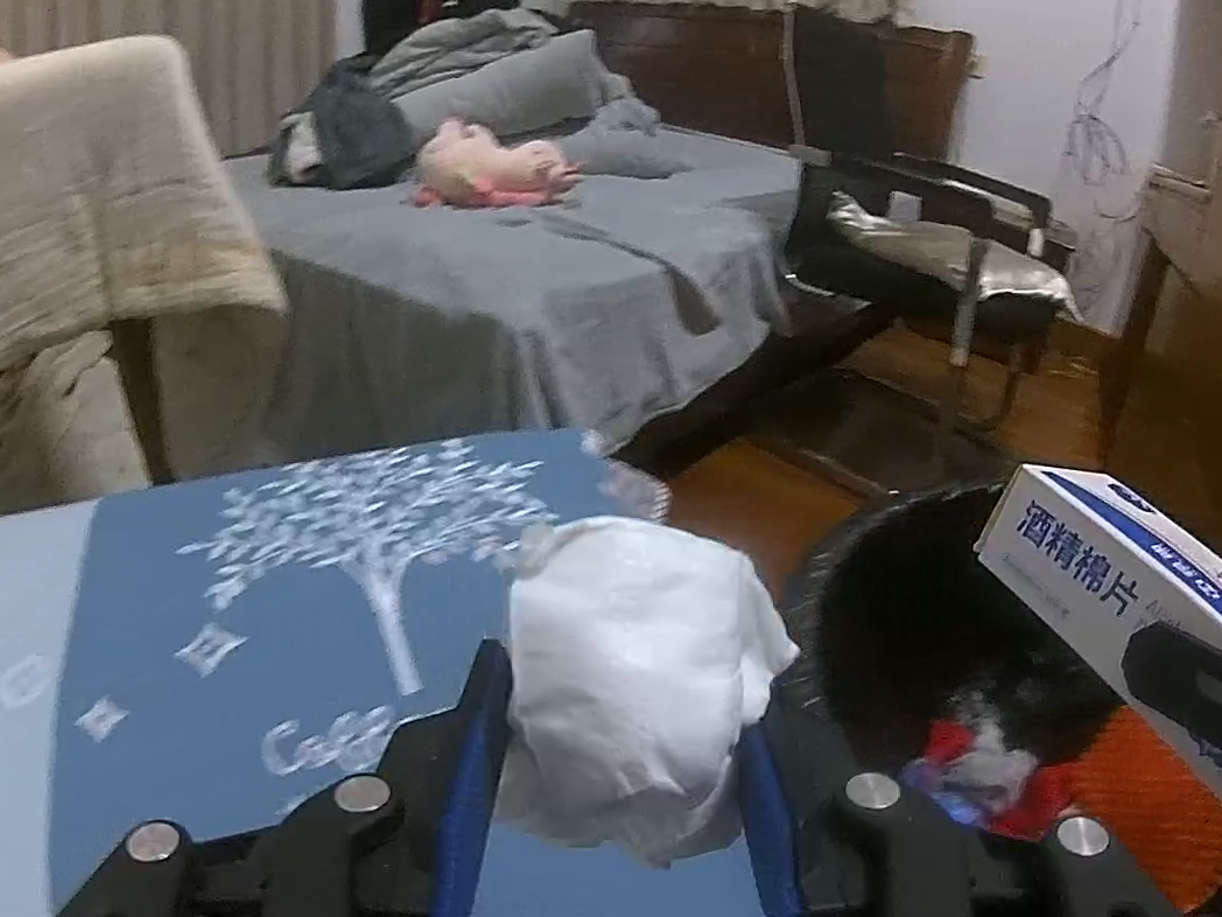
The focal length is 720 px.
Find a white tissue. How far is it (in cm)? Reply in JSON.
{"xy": [650, 644], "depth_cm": 9.5}
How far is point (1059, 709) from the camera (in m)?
0.40
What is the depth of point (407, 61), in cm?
157.2
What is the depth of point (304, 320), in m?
1.11
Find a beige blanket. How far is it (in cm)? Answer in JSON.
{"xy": [28, 259], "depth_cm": 45.5}
